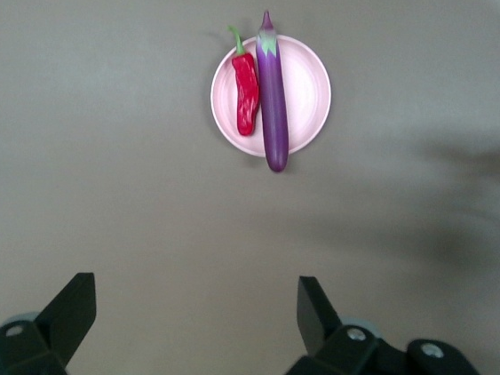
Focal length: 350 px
> left/right distance from the fingertips to the red chili pepper near [244, 64]
[inches] Digits only. Use signs: + is right.
2.0
> left/right distance from the fingertips to the eggplant near [272, 91]
[inches] Digits only. Count right as positive.
3.7
